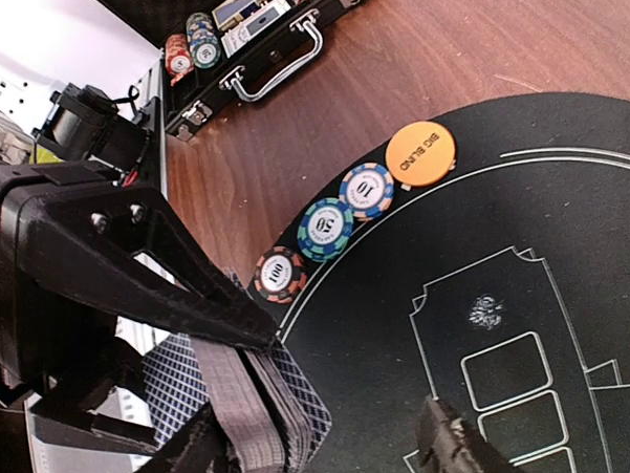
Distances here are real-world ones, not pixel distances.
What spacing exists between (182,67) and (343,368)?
1.355ft

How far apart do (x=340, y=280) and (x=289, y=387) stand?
0.485 ft

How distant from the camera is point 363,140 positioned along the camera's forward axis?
0.263 meters

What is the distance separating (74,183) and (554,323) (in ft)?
0.754

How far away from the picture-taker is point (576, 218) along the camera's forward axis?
168 millimetres

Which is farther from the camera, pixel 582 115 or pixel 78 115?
pixel 78 115

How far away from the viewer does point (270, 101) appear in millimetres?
332

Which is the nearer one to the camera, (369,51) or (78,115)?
(369,51)

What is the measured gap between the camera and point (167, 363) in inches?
5.17

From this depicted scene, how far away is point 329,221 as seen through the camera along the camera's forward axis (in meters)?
0.243

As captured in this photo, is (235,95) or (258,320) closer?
(258,320)

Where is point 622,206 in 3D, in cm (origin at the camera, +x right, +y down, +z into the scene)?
(17.9, -1.7, 15.3)

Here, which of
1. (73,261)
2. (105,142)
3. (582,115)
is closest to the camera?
(73,261)

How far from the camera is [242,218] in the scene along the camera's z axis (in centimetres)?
30.5

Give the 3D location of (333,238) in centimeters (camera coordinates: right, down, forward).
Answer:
(1.3, 0.1, 23.8)

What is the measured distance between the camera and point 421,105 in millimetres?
245

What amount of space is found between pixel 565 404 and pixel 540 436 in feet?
0.074

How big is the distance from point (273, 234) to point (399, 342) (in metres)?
0.132

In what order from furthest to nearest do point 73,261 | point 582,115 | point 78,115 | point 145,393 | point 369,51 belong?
point 78,115 → point 369,51 → point 582,115 → point 145,393 → point 73,261

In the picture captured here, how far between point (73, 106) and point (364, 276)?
0.344 meters

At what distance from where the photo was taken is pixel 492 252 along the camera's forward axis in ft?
0.627

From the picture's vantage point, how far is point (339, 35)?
313 mm

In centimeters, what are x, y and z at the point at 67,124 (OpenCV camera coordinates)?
(-27.1, -12.1, 31.1)
